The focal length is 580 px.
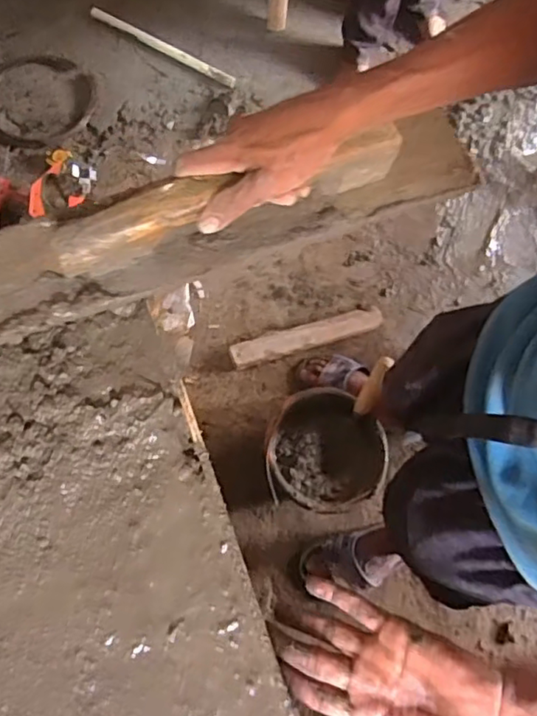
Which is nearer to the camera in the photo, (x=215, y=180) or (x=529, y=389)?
(x=215, y=180)

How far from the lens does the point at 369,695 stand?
48.1 centimetres

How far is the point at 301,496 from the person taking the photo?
1244 millimetres

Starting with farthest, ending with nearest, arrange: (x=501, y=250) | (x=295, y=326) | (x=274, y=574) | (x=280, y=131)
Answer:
(x=501, y=250), (x=295, y=326), (x=274, y=574), (x=280, y=131)

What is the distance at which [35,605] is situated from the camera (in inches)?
17.76

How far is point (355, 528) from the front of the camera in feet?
4.566

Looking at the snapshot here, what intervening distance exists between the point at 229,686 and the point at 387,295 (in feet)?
3.969

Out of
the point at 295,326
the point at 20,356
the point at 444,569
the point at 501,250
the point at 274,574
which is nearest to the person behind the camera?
the point at 20,356

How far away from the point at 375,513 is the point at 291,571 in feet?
0.753

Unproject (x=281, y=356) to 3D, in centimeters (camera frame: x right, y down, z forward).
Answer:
(2.5, -0.9, 143.4)

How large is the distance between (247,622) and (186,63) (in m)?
1.619

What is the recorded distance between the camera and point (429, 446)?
0.734 m

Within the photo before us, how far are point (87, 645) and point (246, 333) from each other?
106.0cm

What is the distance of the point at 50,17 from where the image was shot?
5.629 ft

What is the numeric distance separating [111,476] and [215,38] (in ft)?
5.383

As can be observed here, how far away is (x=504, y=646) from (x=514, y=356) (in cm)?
101.4

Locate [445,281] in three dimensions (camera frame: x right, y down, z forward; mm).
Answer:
(457, -210, 1587)

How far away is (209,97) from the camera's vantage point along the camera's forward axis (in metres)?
1.619

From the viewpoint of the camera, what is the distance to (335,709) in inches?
19.14

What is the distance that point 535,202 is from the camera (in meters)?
1.688

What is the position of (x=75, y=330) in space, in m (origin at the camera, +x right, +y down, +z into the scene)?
(-0.174, -0.026, 0.502)

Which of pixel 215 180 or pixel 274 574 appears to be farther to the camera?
pixel 274 574

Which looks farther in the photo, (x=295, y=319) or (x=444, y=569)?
(x=295, y=319)
